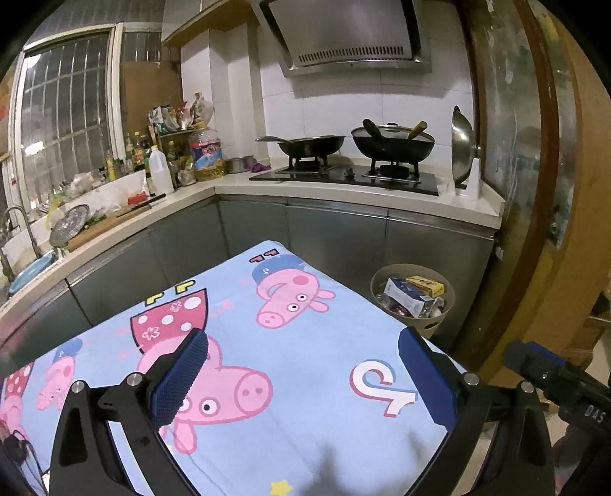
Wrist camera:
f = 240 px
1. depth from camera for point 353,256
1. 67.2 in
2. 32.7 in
2
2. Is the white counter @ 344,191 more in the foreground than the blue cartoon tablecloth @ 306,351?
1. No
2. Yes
1
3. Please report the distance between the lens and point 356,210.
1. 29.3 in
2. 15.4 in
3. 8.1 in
1
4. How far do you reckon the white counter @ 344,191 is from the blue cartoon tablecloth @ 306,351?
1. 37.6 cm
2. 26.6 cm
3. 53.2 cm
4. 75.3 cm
3
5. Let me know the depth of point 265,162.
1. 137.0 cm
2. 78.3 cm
1
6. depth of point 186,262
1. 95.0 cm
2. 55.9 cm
1
